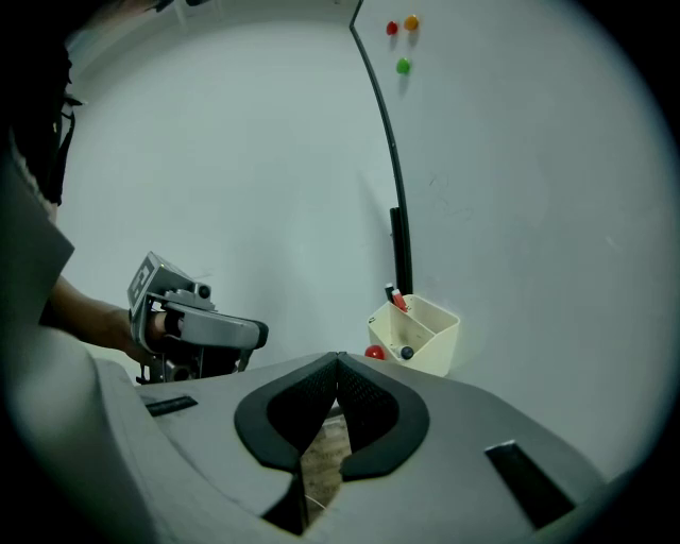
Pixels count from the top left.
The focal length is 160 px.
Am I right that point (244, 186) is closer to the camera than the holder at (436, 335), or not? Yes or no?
no
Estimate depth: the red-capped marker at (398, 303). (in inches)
~9.7 inches
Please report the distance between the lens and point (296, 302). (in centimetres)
~64.3 centimetres
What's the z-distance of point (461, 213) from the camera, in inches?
~6.1 inches
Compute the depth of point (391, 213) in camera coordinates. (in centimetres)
~27.5 centimetres
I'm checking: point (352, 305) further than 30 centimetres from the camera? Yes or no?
yes
